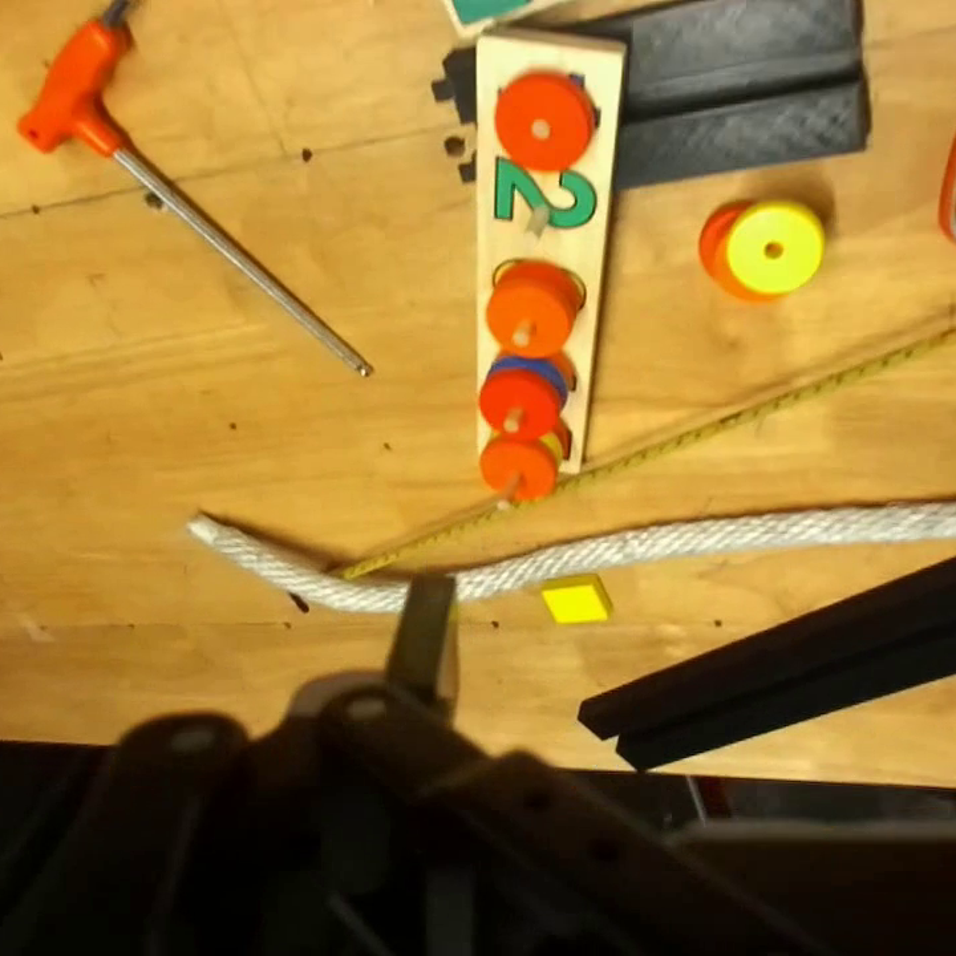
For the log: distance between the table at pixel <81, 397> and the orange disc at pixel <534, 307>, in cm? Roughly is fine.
Approximately 31 centimeters.
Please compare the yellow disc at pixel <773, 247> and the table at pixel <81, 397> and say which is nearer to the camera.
The yellow disc is closest.
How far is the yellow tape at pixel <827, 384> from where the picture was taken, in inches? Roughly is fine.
Roughly 17 inches from the viewpoint.
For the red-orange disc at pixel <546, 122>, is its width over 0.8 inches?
Yes.
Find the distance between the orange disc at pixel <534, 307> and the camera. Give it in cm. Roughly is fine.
I'd say 40 centimeters.
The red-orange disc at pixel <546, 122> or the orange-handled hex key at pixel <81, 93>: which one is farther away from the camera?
The orange-handled hex key.
